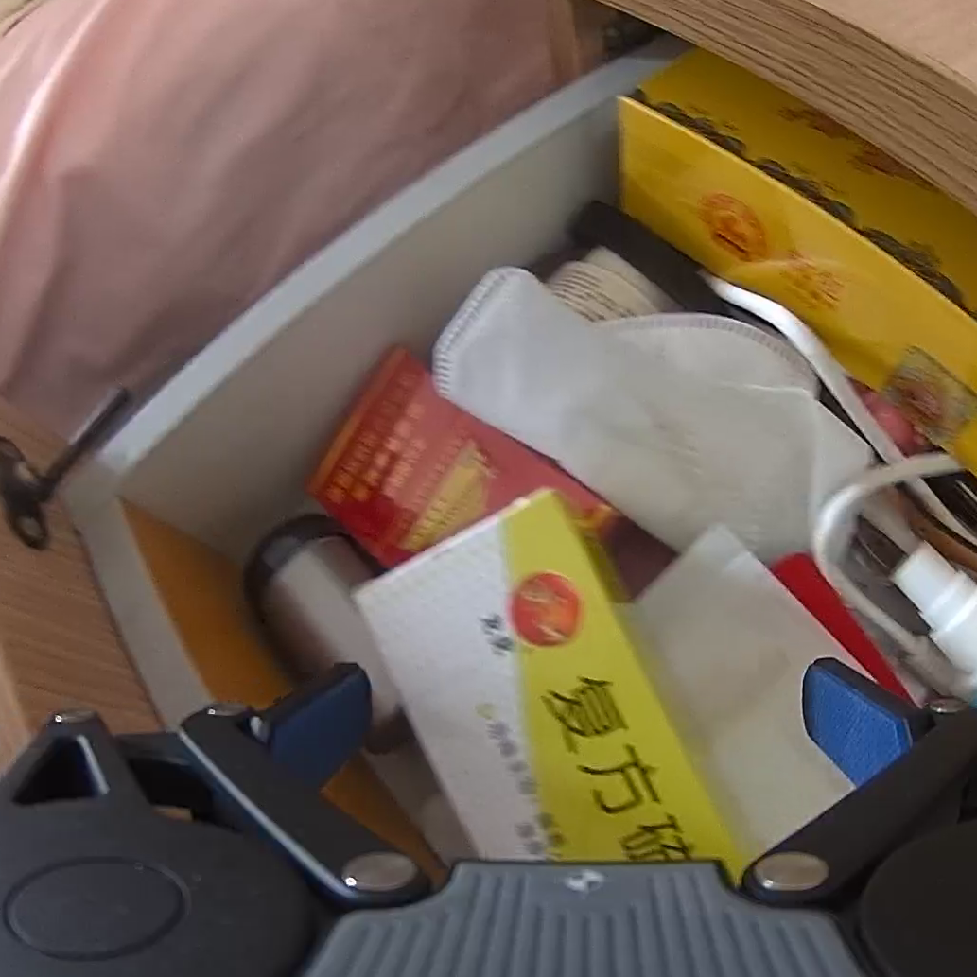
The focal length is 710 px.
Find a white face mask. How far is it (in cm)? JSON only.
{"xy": [689, 451], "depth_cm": 18.5}
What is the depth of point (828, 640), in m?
0.166
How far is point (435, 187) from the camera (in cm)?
19.4
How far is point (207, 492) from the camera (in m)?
0.196
